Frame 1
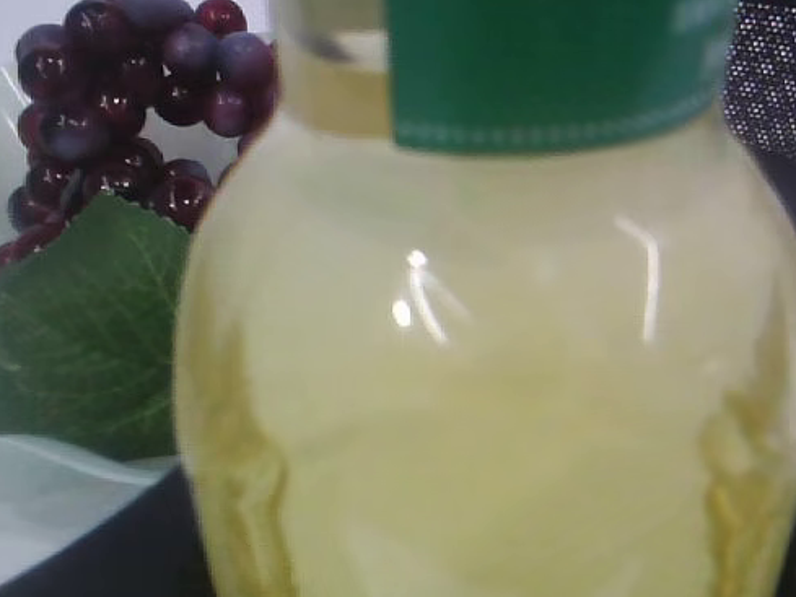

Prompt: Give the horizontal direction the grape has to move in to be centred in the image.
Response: right

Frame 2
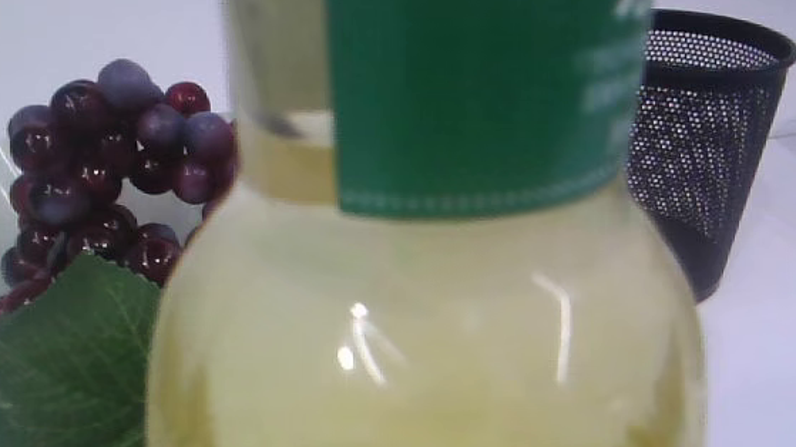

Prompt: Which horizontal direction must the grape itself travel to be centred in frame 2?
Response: right

